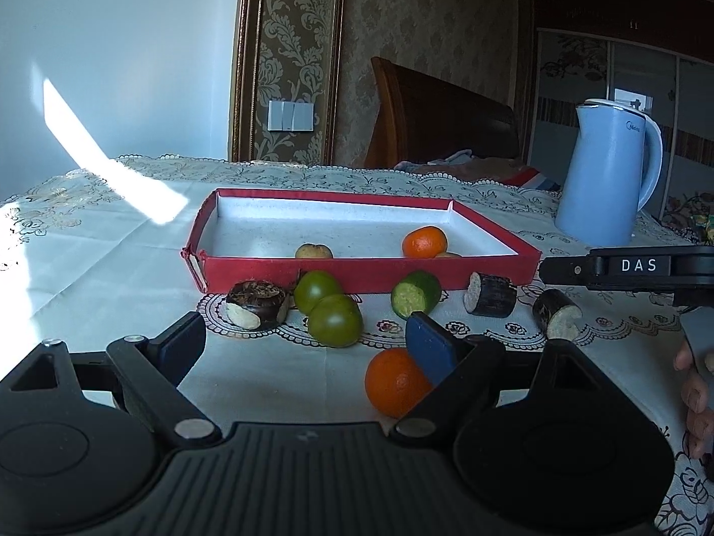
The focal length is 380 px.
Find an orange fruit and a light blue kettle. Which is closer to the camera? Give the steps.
Orange fruit: at (424, 242), depth: about 32.6 cm
Light blue kettle: at (608, 183), depth: about 44.1 cm
Depths: 32.6 < 44.1
Answer: orange fruit
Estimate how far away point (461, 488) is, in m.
0.04
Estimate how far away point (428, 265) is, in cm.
28.9
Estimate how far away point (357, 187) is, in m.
0.66
